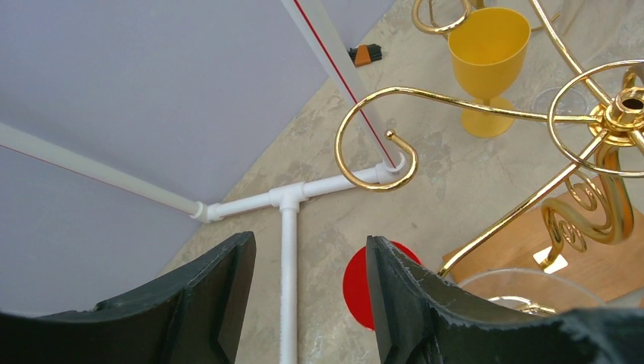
Measure the sideways offset of the yellow goblet located at 488,41 from the jaws. In cm, please. Answer in JSON. Use signs: + is left. Answer: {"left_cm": -20.7}
How far ahead of your fingertips is the yellow goblet located at 488,41, counting only the way the gripper faces, in cm? Answer in JSON. Answer: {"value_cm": 31.4}
